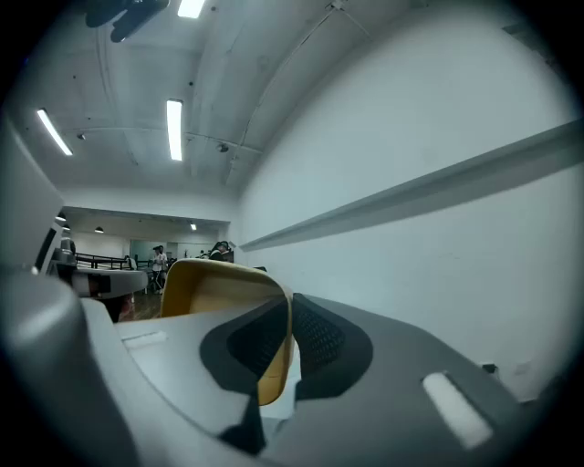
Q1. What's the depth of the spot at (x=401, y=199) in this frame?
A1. 724 millimeters

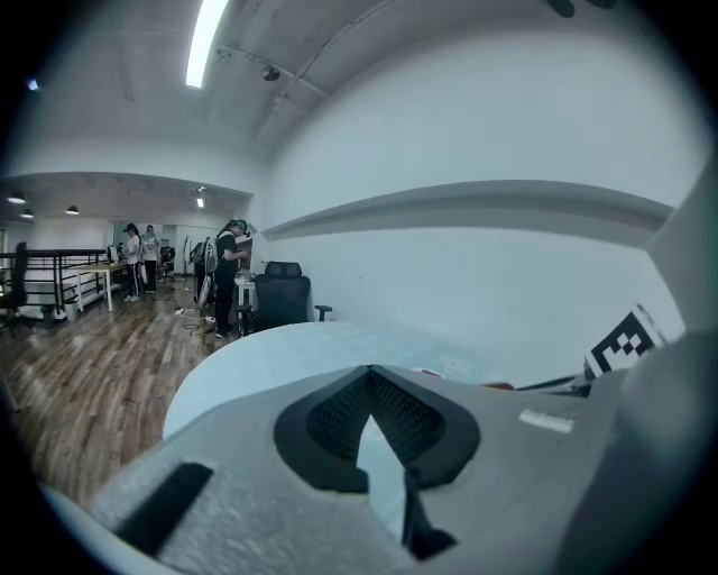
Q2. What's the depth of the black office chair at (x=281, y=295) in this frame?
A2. 1488 millimeters

